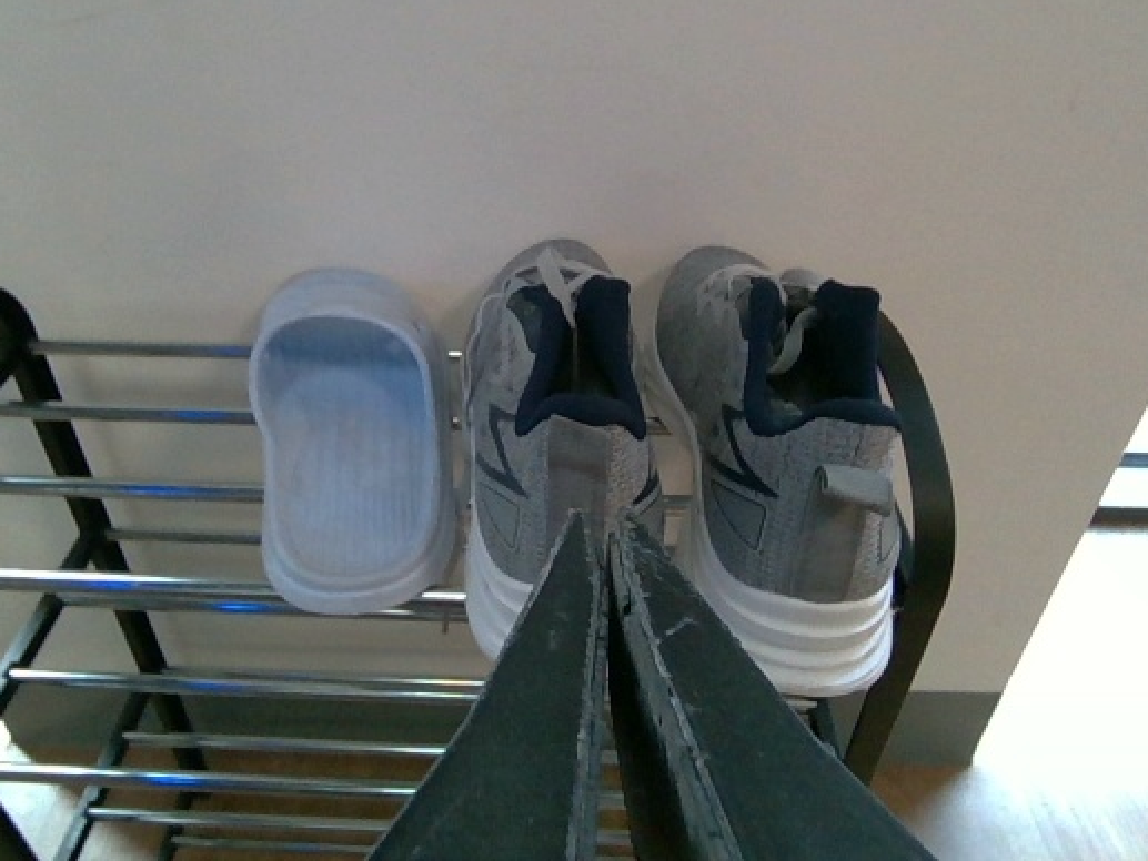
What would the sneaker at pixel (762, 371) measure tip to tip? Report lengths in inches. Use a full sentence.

The estimated length of the sneaker at pixel (762, 371) is 7.2 in.

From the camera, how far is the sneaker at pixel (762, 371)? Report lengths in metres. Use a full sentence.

Measured from the camera, the sneaker at pixel (762, 371) is 0.340 m away.

